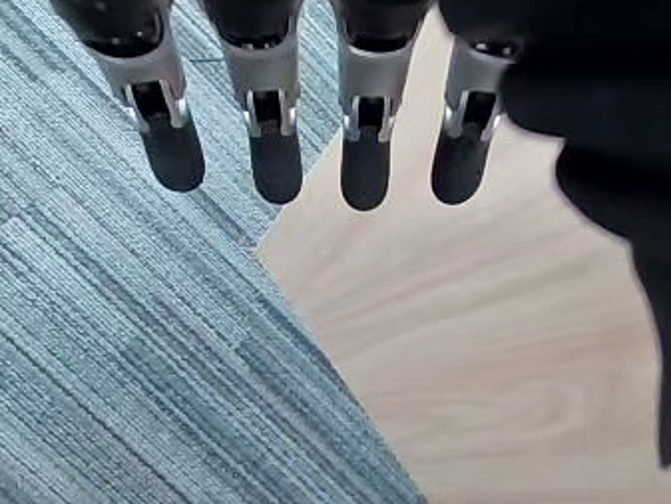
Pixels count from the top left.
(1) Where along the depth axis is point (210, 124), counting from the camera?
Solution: 0.669 m
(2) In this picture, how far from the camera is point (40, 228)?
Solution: 0.559 m
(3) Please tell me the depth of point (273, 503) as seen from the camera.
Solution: 0.545 m
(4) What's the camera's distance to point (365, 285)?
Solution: 0.442 m
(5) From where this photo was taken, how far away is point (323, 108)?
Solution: 0.741 m
